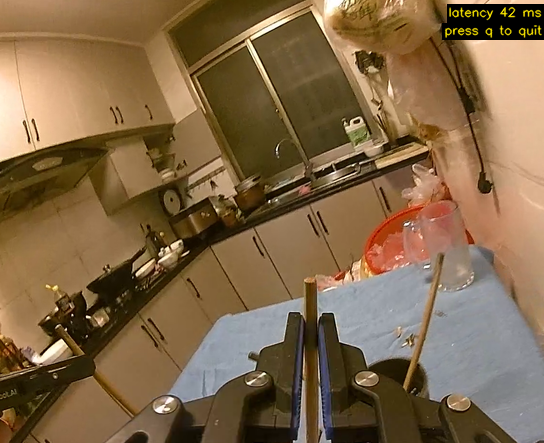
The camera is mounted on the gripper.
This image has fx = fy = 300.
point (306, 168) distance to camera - 1.96m
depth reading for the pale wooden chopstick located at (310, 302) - 0.11m
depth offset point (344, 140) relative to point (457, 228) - 1.64m
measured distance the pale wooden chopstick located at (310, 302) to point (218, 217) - 1.86m
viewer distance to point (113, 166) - 1.70m
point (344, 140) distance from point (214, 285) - 1.35m
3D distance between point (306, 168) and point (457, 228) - 1.58m
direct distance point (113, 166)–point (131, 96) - 0.59m
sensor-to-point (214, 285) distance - 1.80m
